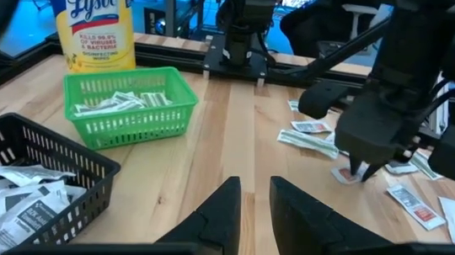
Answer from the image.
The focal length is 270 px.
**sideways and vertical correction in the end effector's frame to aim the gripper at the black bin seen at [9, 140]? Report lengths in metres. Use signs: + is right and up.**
(-0.253, -0.043)

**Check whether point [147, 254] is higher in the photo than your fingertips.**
No.

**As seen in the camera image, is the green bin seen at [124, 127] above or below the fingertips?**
Above.

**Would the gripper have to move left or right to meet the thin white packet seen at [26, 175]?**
left

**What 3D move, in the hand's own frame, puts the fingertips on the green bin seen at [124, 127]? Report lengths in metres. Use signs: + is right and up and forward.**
(-0.142, -0.040, 0.222)

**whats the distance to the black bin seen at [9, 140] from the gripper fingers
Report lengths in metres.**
0.313

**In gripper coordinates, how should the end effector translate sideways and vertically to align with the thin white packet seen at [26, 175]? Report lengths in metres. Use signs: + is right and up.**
(-0.202, -0.059)

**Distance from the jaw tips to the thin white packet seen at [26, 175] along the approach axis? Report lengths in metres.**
0.129

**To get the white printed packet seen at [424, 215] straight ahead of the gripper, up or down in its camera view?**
down

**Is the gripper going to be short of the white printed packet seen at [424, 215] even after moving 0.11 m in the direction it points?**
Yes.

